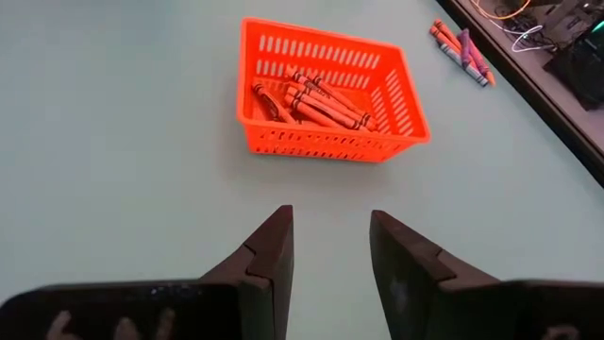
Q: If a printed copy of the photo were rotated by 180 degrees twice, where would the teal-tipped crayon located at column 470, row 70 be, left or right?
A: Right.
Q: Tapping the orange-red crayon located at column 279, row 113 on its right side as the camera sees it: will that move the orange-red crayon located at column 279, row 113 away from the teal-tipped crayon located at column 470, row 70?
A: Yes.
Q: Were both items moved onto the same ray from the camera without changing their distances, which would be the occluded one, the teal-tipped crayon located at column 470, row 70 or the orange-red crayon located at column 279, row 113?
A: The teal-tipped crayon.
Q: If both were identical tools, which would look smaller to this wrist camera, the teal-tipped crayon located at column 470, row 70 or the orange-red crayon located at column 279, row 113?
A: The teal-tipped crayon.
